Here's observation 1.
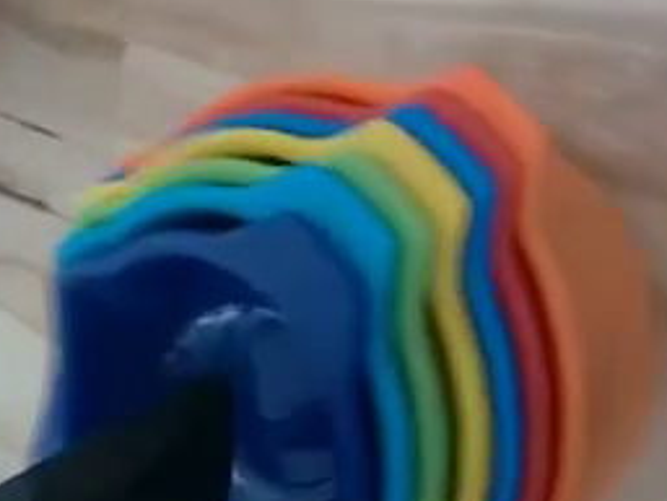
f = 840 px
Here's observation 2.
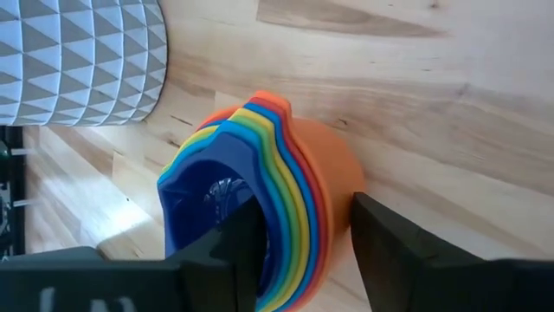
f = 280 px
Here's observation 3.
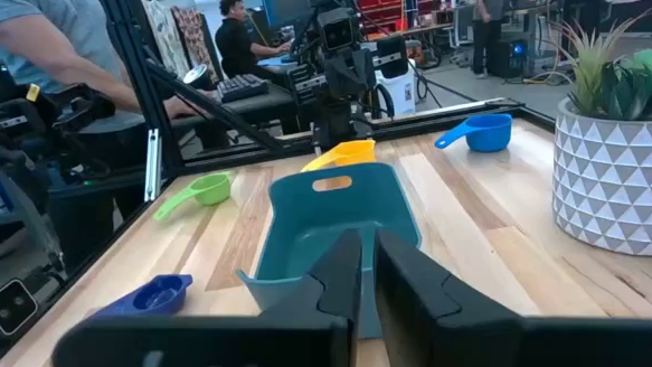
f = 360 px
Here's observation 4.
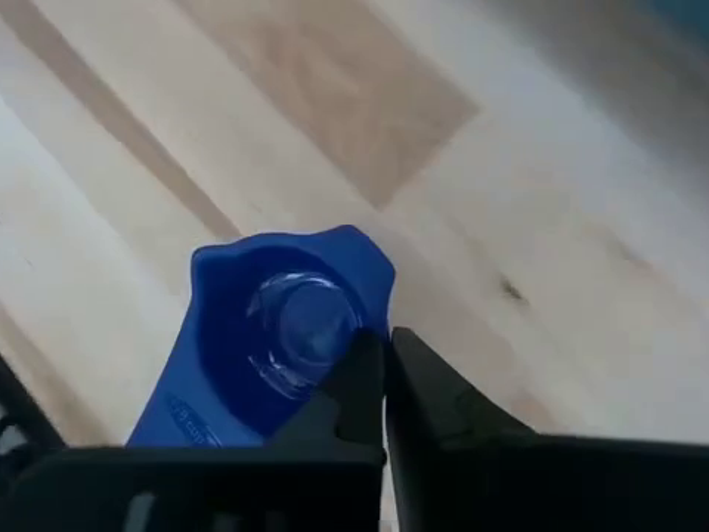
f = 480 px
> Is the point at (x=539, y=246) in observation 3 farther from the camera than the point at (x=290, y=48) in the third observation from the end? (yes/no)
yes
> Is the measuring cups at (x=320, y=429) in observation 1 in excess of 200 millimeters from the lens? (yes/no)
no
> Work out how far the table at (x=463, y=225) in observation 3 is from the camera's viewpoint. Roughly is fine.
422 millimeters
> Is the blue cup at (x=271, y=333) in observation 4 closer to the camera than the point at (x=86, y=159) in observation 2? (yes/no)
yes
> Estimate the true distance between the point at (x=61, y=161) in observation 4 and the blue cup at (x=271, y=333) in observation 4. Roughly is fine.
131 millimeters
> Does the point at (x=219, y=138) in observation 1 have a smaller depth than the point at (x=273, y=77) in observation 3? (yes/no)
yes
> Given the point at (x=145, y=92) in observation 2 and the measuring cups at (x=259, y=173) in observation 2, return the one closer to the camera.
the measuring cups at (x=259, y=173) in observation 2
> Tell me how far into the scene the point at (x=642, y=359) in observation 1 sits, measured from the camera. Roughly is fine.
139 millimeters
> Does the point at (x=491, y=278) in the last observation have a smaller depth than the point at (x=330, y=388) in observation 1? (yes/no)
no
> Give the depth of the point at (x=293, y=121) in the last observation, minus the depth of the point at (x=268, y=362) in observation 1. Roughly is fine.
58 millimeters
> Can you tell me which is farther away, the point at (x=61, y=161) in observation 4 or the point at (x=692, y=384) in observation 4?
the point at (x=61, y=161) in observation 4
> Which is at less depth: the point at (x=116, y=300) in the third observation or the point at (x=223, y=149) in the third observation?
the point at (x=116, y=300) in the third observation
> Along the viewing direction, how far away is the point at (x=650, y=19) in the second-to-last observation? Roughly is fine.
4191 millimeters
